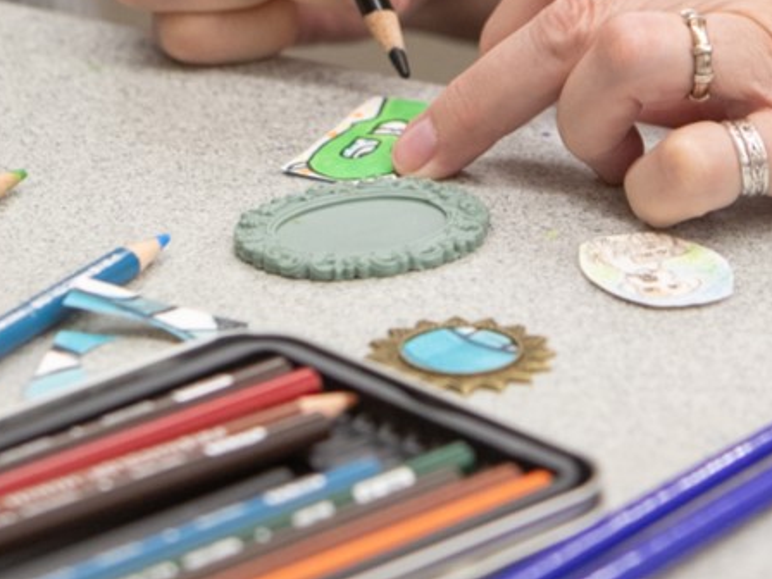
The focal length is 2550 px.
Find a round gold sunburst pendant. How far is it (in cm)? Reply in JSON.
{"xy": [464, 354], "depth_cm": 48.2}
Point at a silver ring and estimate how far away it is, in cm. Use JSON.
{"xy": [700, 56], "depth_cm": 54.1}
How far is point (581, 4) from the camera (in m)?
0.558
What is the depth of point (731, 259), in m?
0.521
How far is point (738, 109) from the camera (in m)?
0.554
